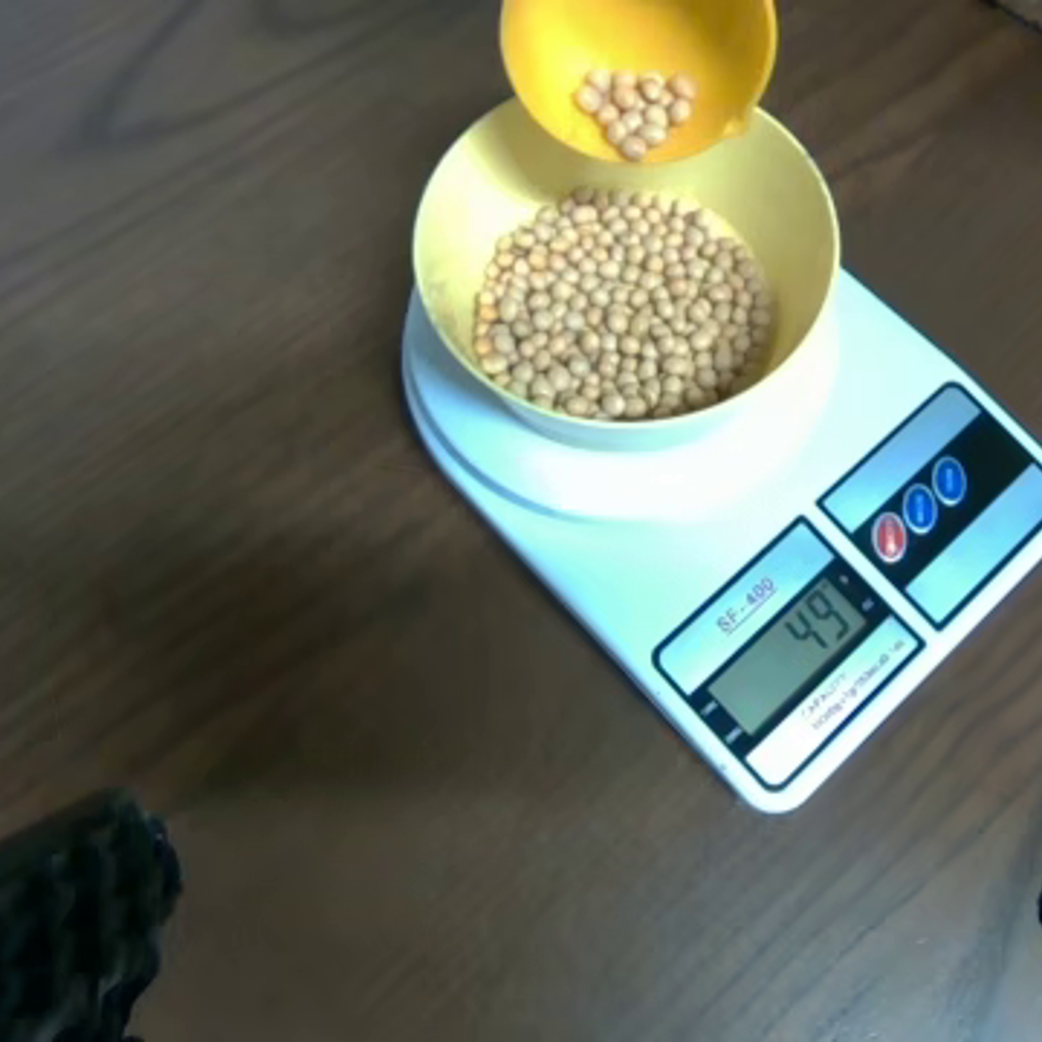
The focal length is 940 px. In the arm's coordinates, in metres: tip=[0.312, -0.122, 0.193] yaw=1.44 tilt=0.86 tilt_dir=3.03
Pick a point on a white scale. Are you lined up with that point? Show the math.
White scale: at (777, 560)
Spot straight below the gripper: (621, 900)
Offset right in the picture ≈ 0.048 m
Offset up in the picture ≈ 0.098 m
Picture right, in the arm's axes = (cos(yaw), sin(yaw)) = (cos(1.44), sin(1.44)) = (0.130, 0.991)
Picture up, in the arm's axes = (-sin(yaw), cos(yaw)) = (-0.991, 0.130)
Move = offset right × picture right + offset up × picture up = 0.048 × (0.130, 0.991) + 0.098 × (-0.991, 0.130) = (-0.091, 0.060) m
Goal = tip + move = (0.312, -0.122) + (-0.091, 0.060) = (0.221, -0.062) m
Length of the move = √((-0.091)² + 0.060²) = 0.109 m
Lined up (within 0.02 m)? 0.109 ≥ 0.02, so no
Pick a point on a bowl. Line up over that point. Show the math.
Bowl: at (507, 172)
Spot straight below the gripper: (621, 900)
Offset right in the picture ≈ -0.036 m
Offset up in the picture ≈ 0.208 m
Picture right, in the arm's axes = (cos(yaw), sin(yaw)) = (cos(1.44), sin(1.44)) = (0.130, 0.991)
Picture up, in the arm's axes = (-sin(yaw), cos(yaw)) = (-0.991, 0.130)
Move = offset right × picture right + offset up × picture up = -0.036 × (0.130, 0.991) + 0.208 × (-0.991, 0.130) = (-0.211, -0.009) m
Goal = tip + move = (0.312, -0.122) + (-0.211, -0.009) = (0.101, -0.131) m
Length of the move = √((-0.211)² + (-0.009)²) = 0.211 m
Lined up before moving (within 0.02 m)? 0.211 ≥ 0.02, so no
